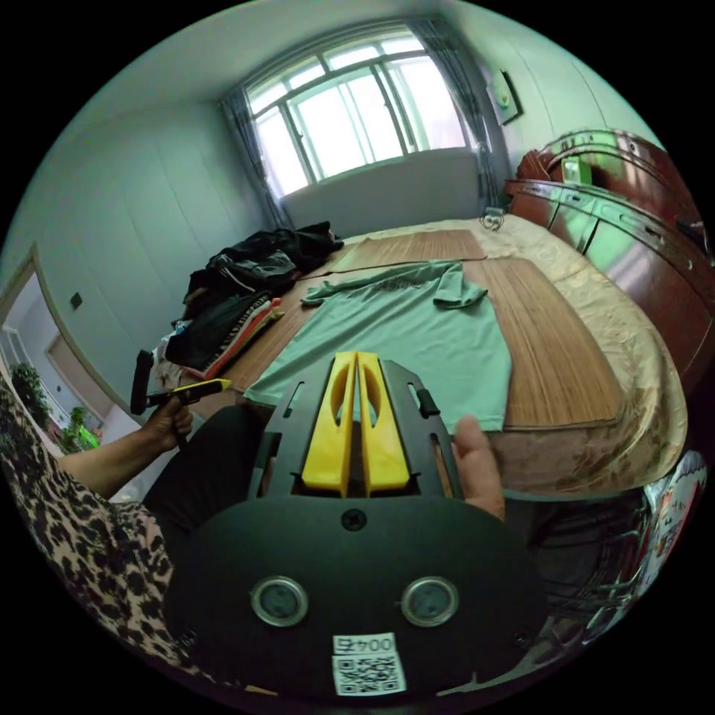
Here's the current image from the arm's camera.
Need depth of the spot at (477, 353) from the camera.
roughly 0.372 m

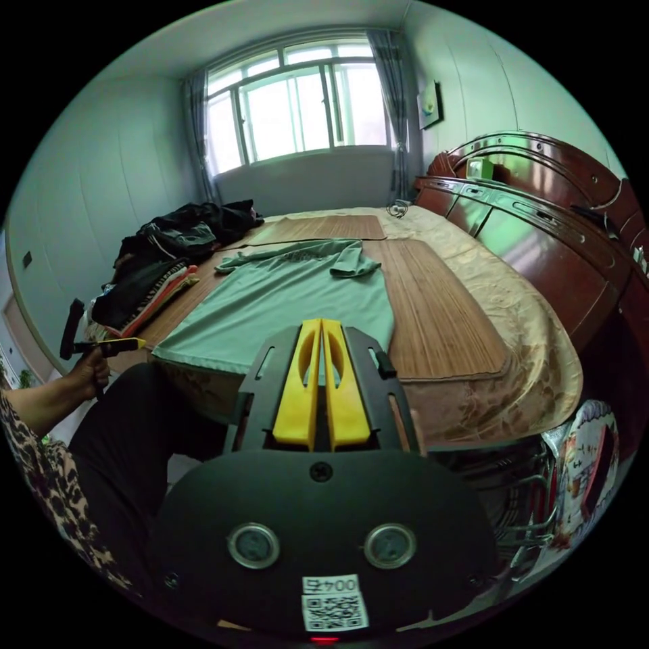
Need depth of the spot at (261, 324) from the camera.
roughly 0.409 m

